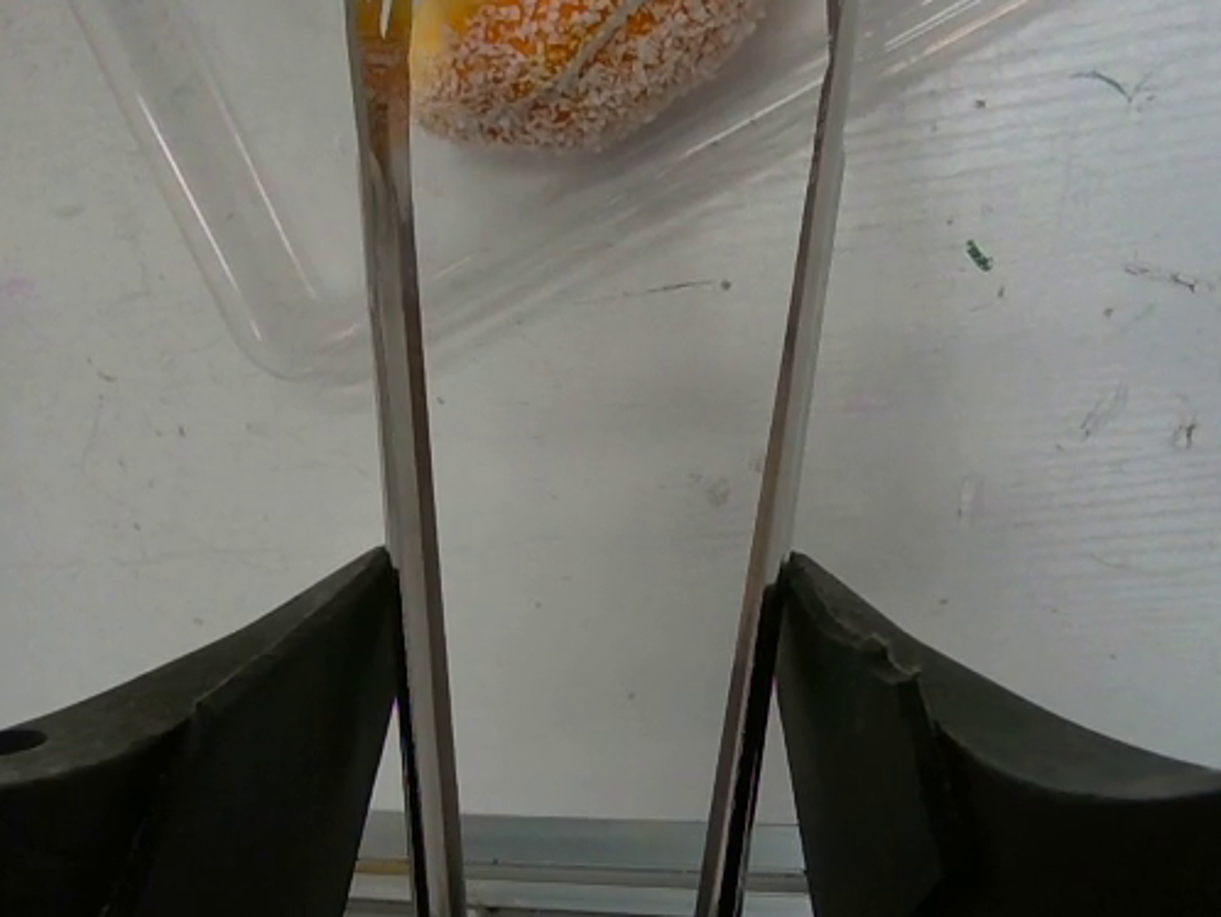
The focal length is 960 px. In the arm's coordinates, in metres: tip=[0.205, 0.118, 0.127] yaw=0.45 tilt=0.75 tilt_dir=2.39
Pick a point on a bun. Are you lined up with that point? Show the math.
Bun: at (592, 3)
Going straight down, the gripper lands at: (744, 454)
Error right in the image ~ -0.020 m
Error up in the image ~ 0.099 m
Image right, in the arm's axes = (cos(yaw), sin(yaw)) = (cos(0.45), sin(0.45)) = (0.900, 0.435)
Image up, in the arm's axes = (-sin(yaw), cos(yaw)) = (-0.435, 0.900)
Move = error right * image right + error up * image up = -0.020 * (0.900, 0.435) + 0.099 * (-0.435, 0.900) = (-0.061, 0.080) m
New position = tip + move = (0.205, 0.118) + (-0.061, 0.080) = (0.144, 0.198) m
Length of the move = sqrt((-0.061)**2 + 0.080**2) = 0.101 m
Lined up (within 0.02 m)? 0.101 >= 0.02, so no
